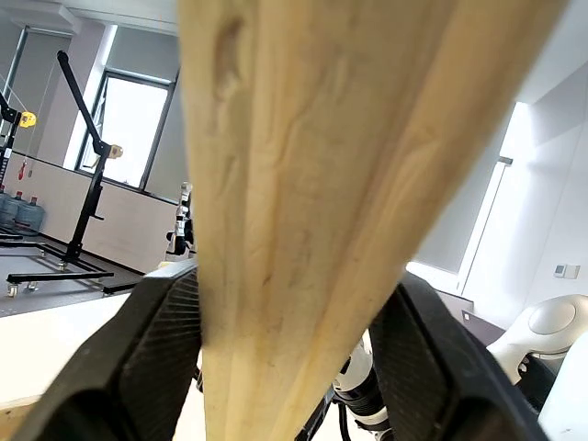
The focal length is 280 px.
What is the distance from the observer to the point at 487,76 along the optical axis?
0.046m

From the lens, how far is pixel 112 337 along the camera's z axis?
0.202ft

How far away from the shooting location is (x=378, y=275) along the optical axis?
6.2 cm

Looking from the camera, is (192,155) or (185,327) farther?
(185,327)

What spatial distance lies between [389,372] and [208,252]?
0.197 feet

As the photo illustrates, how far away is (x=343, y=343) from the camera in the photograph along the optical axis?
0.074 meters

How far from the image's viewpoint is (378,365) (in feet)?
0.284

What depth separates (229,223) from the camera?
0.062 m

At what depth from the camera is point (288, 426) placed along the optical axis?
102mm

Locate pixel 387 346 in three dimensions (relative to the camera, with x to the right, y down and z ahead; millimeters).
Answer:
(27, 30, 79)

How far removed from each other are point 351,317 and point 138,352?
0.160ft

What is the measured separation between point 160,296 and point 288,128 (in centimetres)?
5.1

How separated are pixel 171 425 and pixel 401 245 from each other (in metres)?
0.077

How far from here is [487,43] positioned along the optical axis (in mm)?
44

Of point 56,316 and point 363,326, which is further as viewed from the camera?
point 56,316

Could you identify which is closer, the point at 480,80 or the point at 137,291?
the point at 480,80

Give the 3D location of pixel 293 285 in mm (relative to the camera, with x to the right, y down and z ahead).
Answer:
(0, 10, 64)

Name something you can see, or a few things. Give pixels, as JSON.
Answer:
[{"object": "window", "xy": [128, 124]}]
